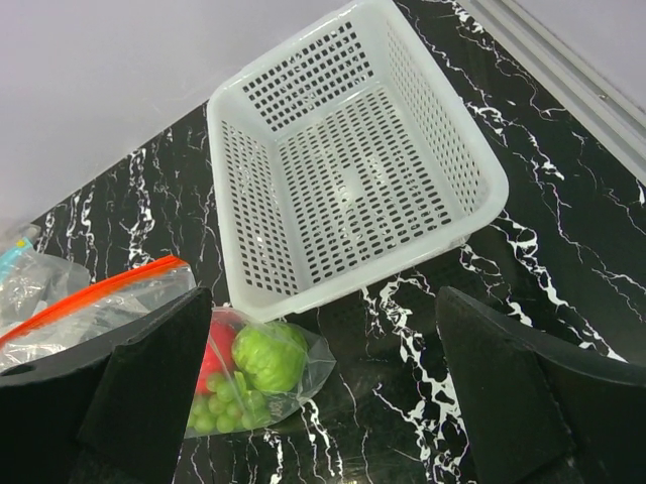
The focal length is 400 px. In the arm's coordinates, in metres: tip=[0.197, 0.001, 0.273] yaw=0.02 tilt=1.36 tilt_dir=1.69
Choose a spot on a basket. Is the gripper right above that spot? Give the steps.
Basket: pixel (357, 170)
Where the gripper would land: (451, 383)
Gap right in the image ≈ -0.077 m
Gap up in the image ≈ 0.262 m
Image right, in the arm's axes = (cos(yaw), sin(yaw)) = (cos(0.02), sin(0.02)) = (1.000, 0.020)
Image up, in the arm's axes = (-sin(yaw), cos(yaw)) = (-0.020, 1.000)
Move = gap right × image right + gap up × image up = -0.077 × (1.000, 0.020) + 0.262 × (-0.020, 1.000) = (-0.082, 0.260) m
Goal = tip + move = (0.197, 0.001) + (-0.082, 0.260) = (0.115, 0.261) m
Distance to move = √((-0.082)² + 0.260²) = 0.273 m
Lined up (within 0.02 m)? 0.273 ≥ 0.02, so no
